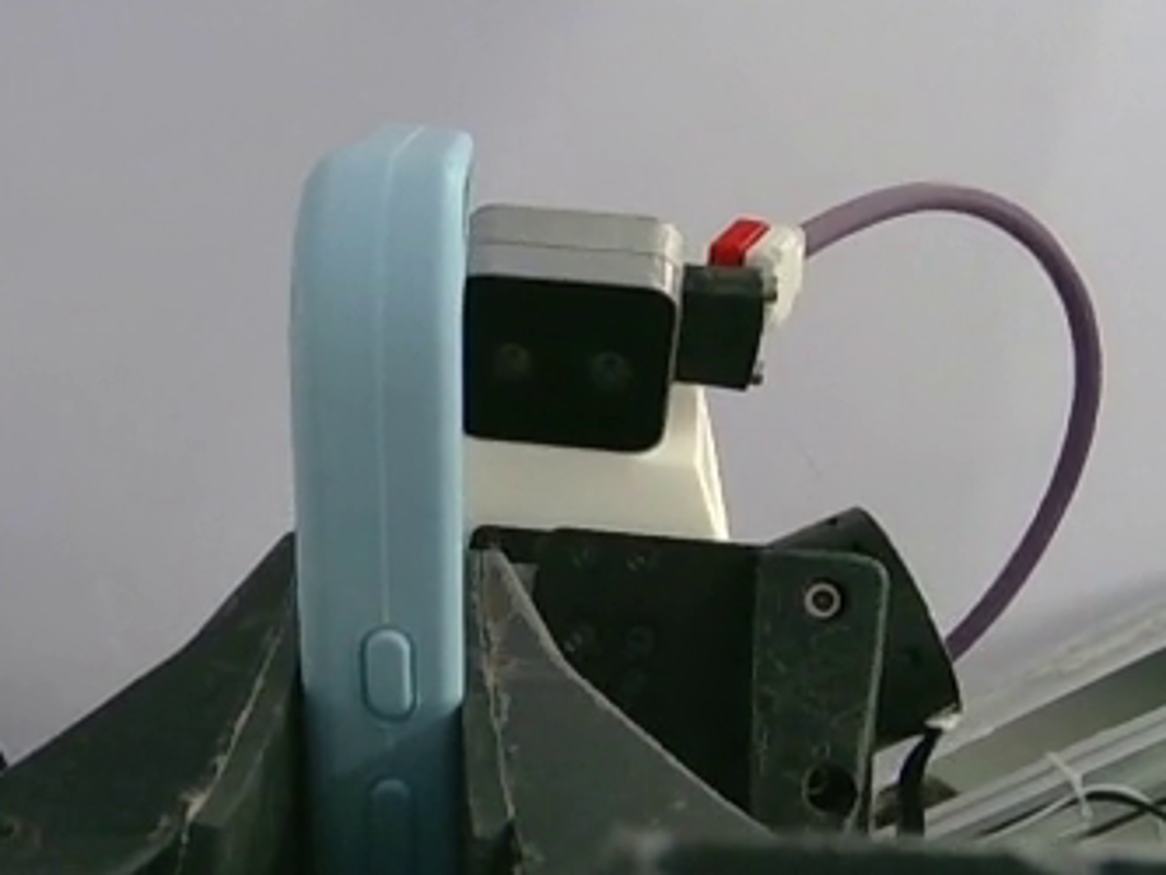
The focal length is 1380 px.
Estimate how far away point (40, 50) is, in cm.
76.1
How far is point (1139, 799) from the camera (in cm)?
80.5
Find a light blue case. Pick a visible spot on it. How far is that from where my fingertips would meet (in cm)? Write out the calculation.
Where the fingertips would meet: pixel (397, 573), depth ≈ 14.9 cm
Light blue case: pixel (386, 197), depth ≈ 9.7 cm
Forward = object depth − fingertip depth = 9.7 − 14.9 = -5.2 cm
Right of the fingertips ≈ 0.1 cm
Down from the fingertips ≈ -3.2 cm
Distance = √(forward² + right² + down²) = √((-5.2)² + 0.1² + (-3.2)²) = 6.1 cm
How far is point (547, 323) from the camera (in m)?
0.251
